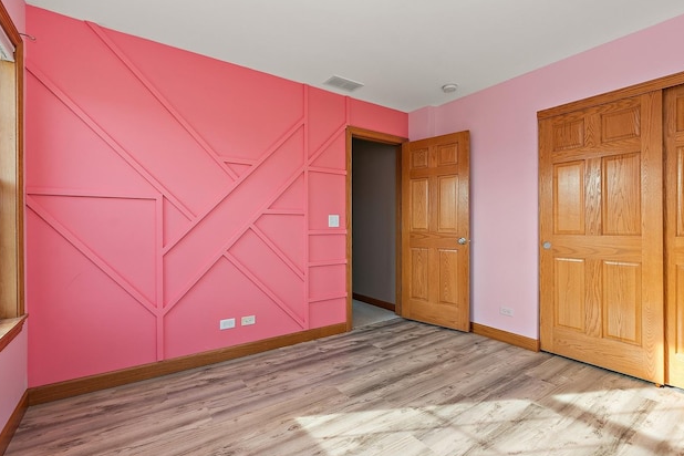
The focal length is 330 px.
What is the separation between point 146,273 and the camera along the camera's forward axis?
2.51m

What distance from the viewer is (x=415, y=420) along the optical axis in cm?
201

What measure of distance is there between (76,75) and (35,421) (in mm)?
2224

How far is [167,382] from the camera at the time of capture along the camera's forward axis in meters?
2.47

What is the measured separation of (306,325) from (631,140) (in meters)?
3.16

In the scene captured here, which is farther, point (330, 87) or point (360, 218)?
point (360, 218)

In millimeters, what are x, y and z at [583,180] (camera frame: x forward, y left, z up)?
(2805, -2021, 394)

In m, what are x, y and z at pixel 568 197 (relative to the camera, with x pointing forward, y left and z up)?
(2.89, -1.95, 0.26)

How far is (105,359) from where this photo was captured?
7.75 feet

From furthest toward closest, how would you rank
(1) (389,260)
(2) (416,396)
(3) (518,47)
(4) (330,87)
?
(1) (389,260) → (4) (330,87) → (3) (518,47) → (2) (416,396)

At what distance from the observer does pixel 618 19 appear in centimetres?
235

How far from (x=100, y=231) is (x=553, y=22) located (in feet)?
11.7

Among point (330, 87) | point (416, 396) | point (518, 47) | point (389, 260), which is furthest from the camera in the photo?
point (389, 260)

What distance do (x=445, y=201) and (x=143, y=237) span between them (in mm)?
2966

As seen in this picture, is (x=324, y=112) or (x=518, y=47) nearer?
(x=518, y=47)

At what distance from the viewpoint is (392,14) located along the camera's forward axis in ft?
7.46

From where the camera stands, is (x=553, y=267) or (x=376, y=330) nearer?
(x=553, y=267)

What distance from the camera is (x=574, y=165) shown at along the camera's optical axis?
9.37 feet

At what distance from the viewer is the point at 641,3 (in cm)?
218

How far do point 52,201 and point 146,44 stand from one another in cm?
135

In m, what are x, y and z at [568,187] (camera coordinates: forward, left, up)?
(2.89, -1.95, 0.35)

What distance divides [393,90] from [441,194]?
1252 mm

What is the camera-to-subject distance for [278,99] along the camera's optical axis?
3.19 m
